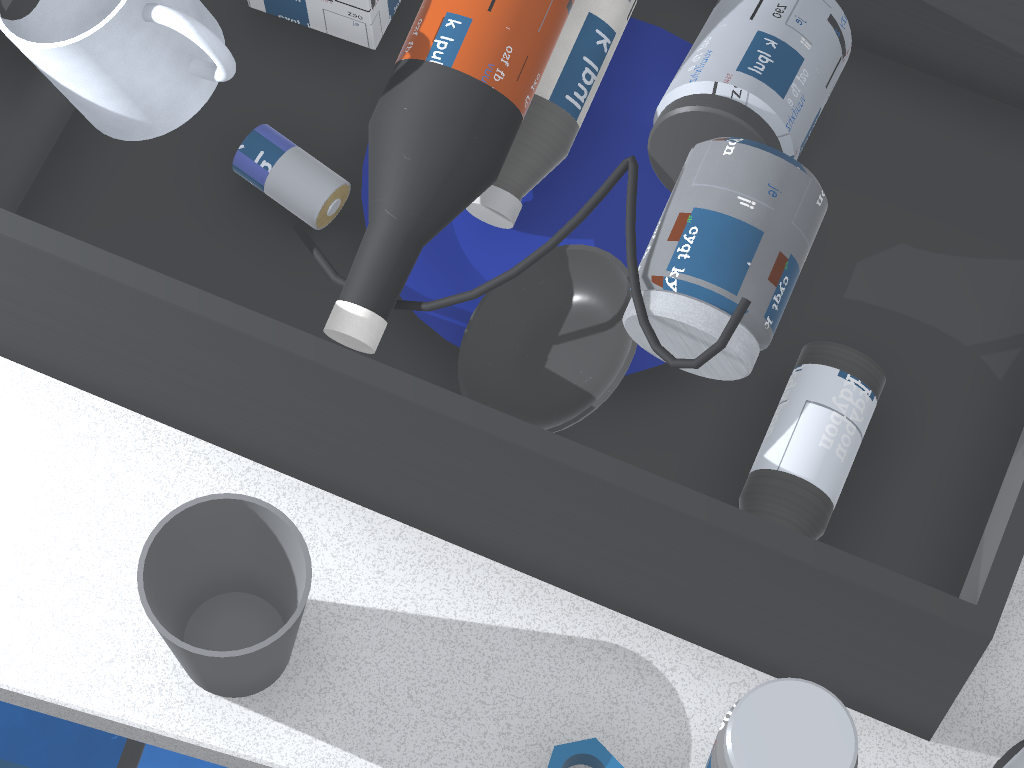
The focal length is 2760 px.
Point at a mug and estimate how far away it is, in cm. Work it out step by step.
Pixel: (127, 60)
Opposite edges: (40, 70), (235, 70)
Size in pixels = 235 - 40 = 195 px
Real size ≈ 10.2 cm
Distance from the camera = focal length · real size / size in pixels = 2760 · 10.2 / 195 = 144.4 cm
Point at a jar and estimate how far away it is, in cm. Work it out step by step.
Pixel: (727, 253)
Opposite edges: (681, 358), (771, 147)
Size in pixels = √((771 - 681)² + (358 - 147)²) = 229 px
Real size ≈ 11.9 cm
Distance from the camera = focal length · real size / size in pixels = 2760 · 11.9 / 229 = 143.4 cm
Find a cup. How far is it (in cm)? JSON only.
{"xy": [226, 590], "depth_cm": 148.5}
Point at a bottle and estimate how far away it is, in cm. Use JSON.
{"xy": [556, 106], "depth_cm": 155.2}
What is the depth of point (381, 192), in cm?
147.3
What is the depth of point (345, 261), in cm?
157.4
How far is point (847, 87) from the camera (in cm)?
163.4
